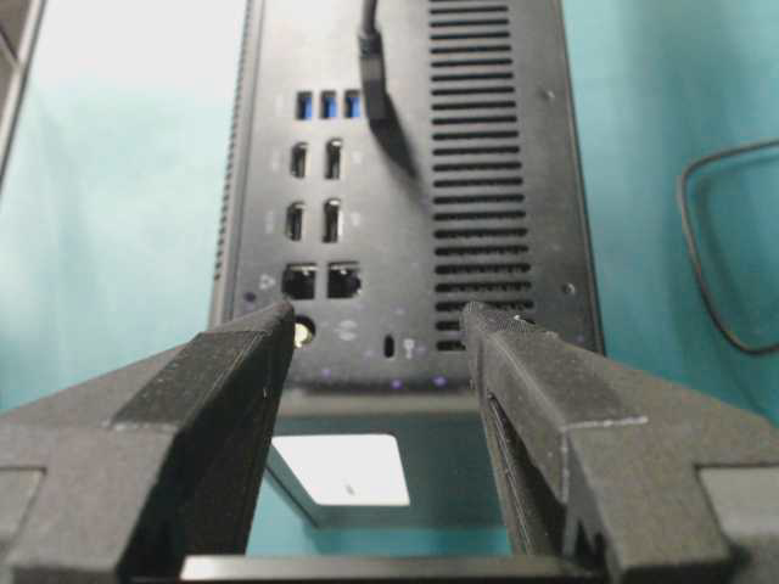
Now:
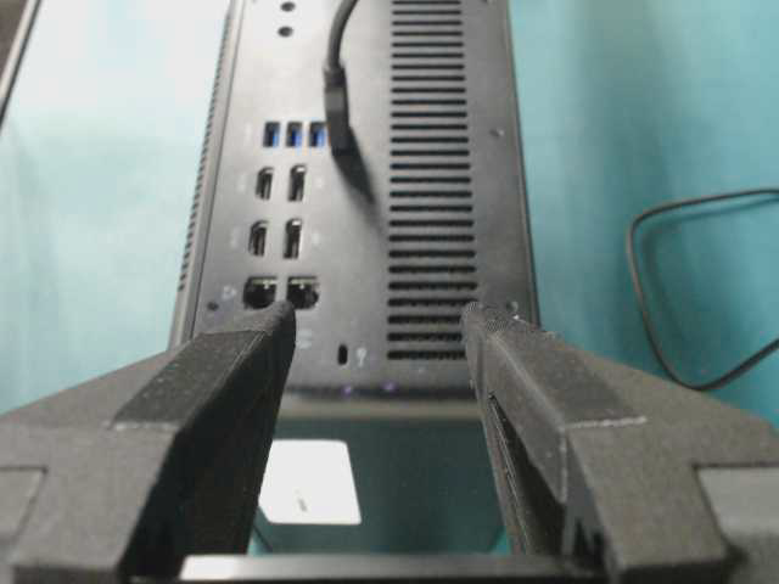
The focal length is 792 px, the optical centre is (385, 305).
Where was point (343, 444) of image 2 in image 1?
[393, 438]
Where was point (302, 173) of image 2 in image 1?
[338, 147]
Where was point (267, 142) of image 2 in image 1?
[299, 115]
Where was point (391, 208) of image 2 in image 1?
[435, 184]
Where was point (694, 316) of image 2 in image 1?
[753, 273]
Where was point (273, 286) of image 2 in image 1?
[313, 272]
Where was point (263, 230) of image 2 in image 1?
[300, 212]
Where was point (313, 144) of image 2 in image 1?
[349, 115]
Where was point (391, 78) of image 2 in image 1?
[430, 37]
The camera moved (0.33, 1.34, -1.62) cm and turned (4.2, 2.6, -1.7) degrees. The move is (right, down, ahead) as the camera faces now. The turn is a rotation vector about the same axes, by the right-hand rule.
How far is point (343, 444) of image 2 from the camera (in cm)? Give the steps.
Same point in image 1: (393, 438)
Lens distortion: small
With the camera's turn undone = (393, 438) rotated by (-4.2, -2.6, 1.7) degrees = (352, 498)
Parallax in y = 498 - 444 = 54 px
Pixels from centre = 498 - 305 = 193 px
Depth = (focal length * move down - pixels from centre * move ahead) / parallax = (792 * 1.34 - 193 * (-1.62)) / 54 = (1061.28 - (-312.66)) / 54 = 1373.94 / 54 = 25.4 cm
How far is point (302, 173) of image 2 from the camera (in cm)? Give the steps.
Same point in image 1: (338, 147)
Lens distortion: small
With the camera's turn undone = (338, 147) rotated by (-4.2, -2.6, 1.7) degrees = (306, 204)
Parallax in y = 204 - 173 = 31 px
Pixels from centre = 204 - 305 = -101 px
Depth = (focal length * move down - pixels from centre * move ahead) / parallax = (792 * 1.34 - (-101) * (-1.62)) / 31 = (1061.28 - 163.62) / 31 = 897.66 / 31 = 29.0 cm
